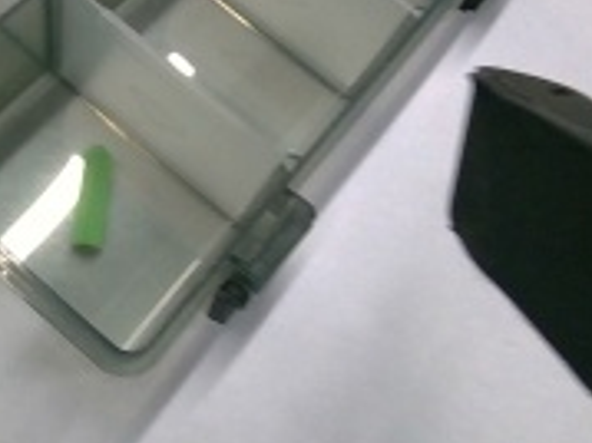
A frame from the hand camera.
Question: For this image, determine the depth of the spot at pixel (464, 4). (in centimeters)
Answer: Around 21.3 cm.

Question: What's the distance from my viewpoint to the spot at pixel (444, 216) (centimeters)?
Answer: 19.6 cm, roughly.

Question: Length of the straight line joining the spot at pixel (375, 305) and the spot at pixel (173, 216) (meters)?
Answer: The distance is about 0.054 m.

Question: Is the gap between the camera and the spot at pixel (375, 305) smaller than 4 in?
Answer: Nope.

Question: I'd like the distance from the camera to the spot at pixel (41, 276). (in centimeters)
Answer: Estimated at 15.9 cm.

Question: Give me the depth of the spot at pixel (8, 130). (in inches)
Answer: It's about 6.5 in away.

